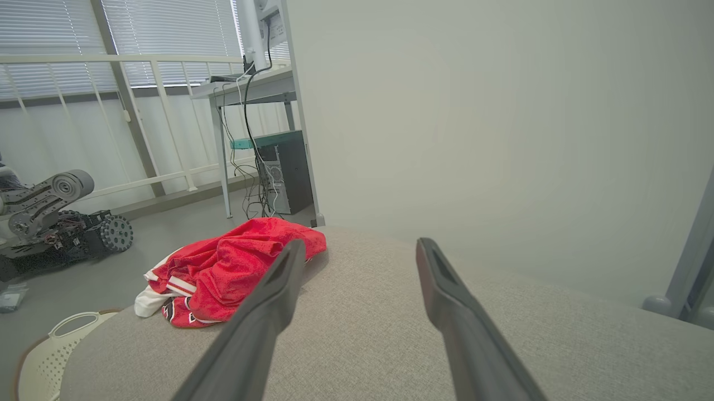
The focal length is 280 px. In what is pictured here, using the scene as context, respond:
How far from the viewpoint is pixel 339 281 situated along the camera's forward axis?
0.38m

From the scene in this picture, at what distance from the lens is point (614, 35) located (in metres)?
0.40

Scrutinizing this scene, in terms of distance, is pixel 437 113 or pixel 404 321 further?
pixel 437 113

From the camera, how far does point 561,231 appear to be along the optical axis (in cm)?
54.8

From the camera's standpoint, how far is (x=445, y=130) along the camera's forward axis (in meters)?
0.63

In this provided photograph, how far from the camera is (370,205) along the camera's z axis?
2.854 ft

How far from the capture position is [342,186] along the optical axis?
0.93m

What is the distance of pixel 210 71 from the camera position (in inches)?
87.64

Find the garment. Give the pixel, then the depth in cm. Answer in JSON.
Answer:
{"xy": [228, 267], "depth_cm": 32.7}

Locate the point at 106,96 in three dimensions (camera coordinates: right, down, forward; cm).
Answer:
(-174.9, -88.5, 185.3)

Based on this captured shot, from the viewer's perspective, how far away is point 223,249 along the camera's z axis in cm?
33.7

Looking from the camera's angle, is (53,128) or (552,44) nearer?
(552,44)

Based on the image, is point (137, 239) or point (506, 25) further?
point (137, 239)

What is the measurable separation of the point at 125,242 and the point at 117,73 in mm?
1223

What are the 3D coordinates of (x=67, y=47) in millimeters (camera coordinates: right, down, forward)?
(-1865, -1139, 1657)

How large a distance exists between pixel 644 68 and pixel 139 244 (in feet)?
7.17

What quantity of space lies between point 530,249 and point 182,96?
8.355ft

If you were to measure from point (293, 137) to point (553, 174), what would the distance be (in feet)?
4.87
